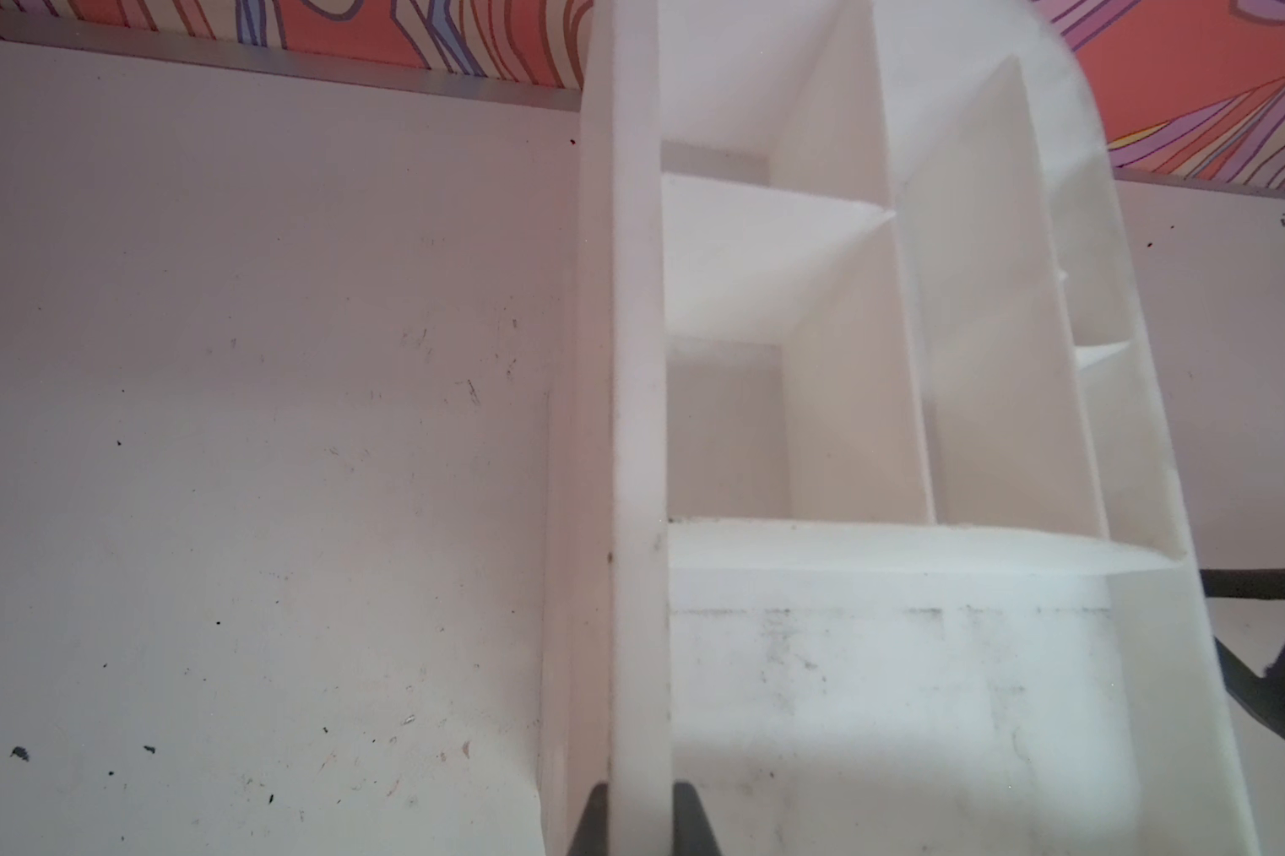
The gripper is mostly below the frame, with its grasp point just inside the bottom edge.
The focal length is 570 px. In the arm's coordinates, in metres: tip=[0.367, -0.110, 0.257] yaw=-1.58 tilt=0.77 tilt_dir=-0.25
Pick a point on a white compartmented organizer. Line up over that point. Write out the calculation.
White compartmented organizer: pixel (880, 624)
Where the gripper would land: (639, 817)
Offset right in the image ≈ 0.085 m
Offset up in the image ≈ 0.034 m
Image right, in the arm's axes = (cos(yaw), sin(yaw)) = (cos(-1.58), sin(-1.58)) = (-0.009, -1.000)
Image up, in the arm's axes = (-sin(yaw), cos(yaw)) = (1.000, -0.009)
Move = offset right × image right + offset up × image up = 0.085 × (-0.009, -1.000) + 0.034 × (1.000, -0.009) = (0.033, -0.085) m
New position = tip + move = (0.367, -0.110) + (0.033, -0.085) = (0.400, -0.195) m
Length of the move = √(0.033² + (-0.085)²) = 0.091 m
Lined up already (within 0.02 m)? 0.091 ≥ 0.02, so no
